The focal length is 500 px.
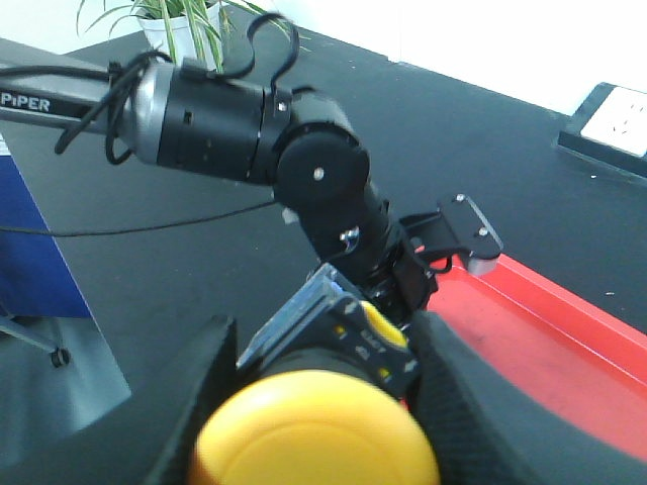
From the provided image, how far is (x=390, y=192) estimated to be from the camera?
0.699m

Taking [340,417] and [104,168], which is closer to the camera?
[340,417]

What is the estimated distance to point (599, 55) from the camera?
0.721m

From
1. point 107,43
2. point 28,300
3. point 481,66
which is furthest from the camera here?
point 28,300

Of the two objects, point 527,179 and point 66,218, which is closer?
point 527,179

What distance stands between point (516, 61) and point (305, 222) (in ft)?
2.228

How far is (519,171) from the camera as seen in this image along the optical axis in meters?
0.703

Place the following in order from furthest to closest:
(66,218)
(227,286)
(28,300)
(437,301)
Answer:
1. (28,300)
2. (66,218)
3. (227,286)
4. (437,301)

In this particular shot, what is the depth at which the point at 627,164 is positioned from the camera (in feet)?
2.194

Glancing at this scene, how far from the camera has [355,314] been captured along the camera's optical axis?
0.126 metres

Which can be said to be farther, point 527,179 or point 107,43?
point 107,43

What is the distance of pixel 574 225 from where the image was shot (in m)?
0.606

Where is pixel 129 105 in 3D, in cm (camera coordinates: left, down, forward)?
(10.1, -6.4, 26.4)

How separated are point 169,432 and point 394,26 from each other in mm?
1052

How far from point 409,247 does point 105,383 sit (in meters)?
1.392

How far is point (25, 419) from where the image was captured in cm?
142.5

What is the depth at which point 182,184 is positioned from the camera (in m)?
0.770

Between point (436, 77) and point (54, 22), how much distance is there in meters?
0.985

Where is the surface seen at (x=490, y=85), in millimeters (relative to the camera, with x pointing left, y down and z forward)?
(-295, -255, 896)

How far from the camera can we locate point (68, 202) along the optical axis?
2.525ft

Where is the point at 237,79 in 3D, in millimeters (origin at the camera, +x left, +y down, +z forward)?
(50, -87, 292)

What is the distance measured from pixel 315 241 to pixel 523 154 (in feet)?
1.710

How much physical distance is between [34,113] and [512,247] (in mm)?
501
